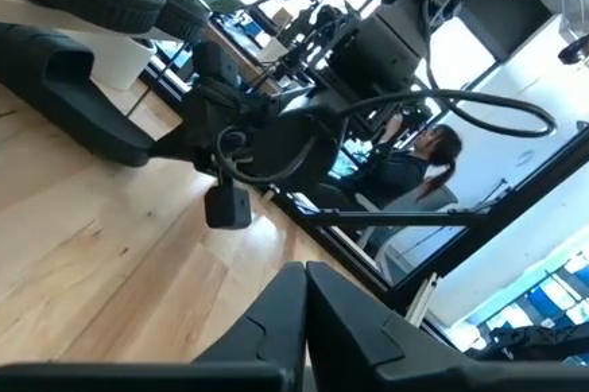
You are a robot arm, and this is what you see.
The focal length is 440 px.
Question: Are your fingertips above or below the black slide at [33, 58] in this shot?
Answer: Below.

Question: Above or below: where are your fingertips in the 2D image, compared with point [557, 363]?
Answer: Above.

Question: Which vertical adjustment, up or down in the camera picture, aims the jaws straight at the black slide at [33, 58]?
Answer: Up.

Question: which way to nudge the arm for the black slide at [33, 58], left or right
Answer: Left.

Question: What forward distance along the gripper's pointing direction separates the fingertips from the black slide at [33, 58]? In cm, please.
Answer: 33.4 cm.

